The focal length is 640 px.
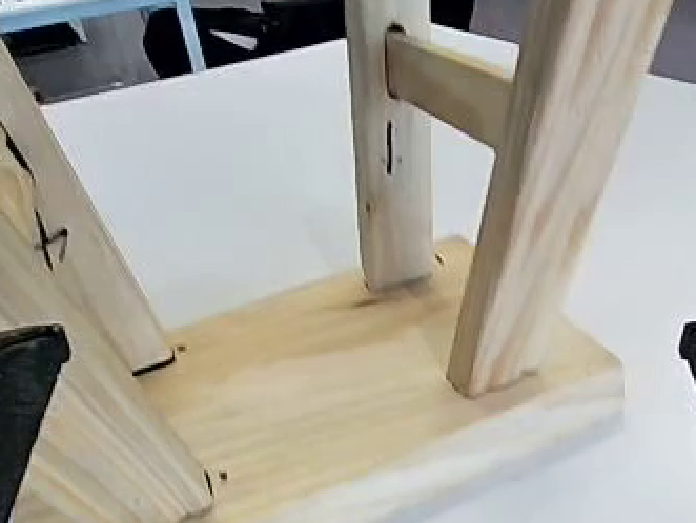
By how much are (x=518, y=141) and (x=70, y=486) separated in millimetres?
163

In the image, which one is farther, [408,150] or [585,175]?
[408,150]

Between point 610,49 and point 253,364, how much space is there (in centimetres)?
19.2

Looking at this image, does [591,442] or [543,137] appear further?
[591,442]

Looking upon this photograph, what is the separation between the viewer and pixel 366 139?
0.283 meters

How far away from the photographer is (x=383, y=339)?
0.290 meters

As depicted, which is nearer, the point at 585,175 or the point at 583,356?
the point at 585,175

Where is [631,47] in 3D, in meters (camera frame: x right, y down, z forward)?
(0.073, -0.055, 0.168)

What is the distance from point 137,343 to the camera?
0.287m

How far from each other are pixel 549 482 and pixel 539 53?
157mm

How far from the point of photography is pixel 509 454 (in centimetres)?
24.6

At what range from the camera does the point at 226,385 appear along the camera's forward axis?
27.9cm

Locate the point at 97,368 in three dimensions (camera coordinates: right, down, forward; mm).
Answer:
(-67, 29, 171)

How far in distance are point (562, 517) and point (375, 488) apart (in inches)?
2.70

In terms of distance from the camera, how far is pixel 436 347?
0.279m

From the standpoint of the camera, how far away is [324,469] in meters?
0.229

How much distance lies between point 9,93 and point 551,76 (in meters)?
0.187

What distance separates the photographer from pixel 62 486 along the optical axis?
18.2 centimetres

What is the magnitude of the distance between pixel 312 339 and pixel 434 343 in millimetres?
58

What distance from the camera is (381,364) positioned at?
27.6cm

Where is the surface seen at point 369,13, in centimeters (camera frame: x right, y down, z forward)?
(0.8, -9.4, 25.1)
